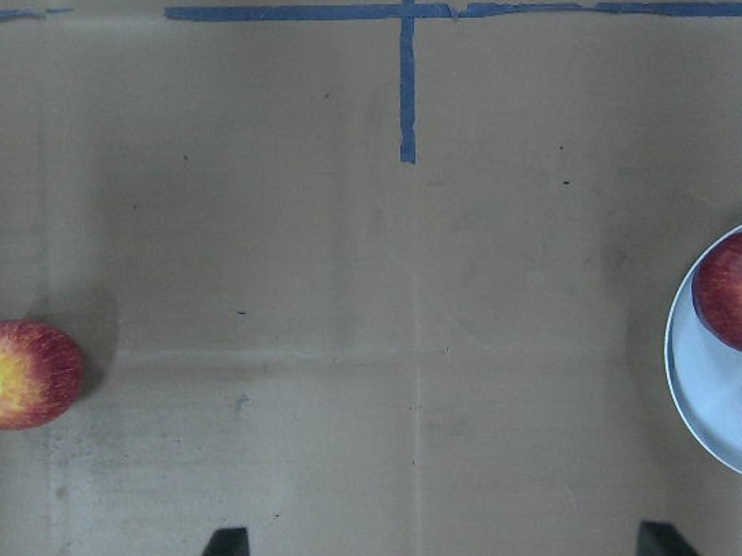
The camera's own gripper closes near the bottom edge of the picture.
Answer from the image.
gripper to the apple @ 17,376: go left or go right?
For the apple @ 17,376, it's left.
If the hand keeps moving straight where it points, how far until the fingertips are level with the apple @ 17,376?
About 0.224 m.
